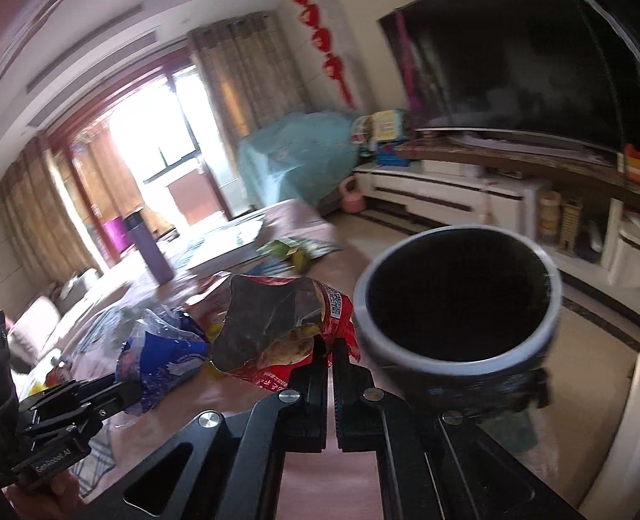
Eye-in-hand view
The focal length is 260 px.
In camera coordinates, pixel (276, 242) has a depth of 17 in.
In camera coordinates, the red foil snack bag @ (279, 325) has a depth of 4 in.
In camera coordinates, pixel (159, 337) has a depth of 5 in.
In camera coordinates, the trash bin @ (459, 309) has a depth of 12 in.
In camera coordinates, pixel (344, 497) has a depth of 4 in.
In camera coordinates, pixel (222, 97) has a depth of 78 in.
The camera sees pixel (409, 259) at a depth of 12 in.
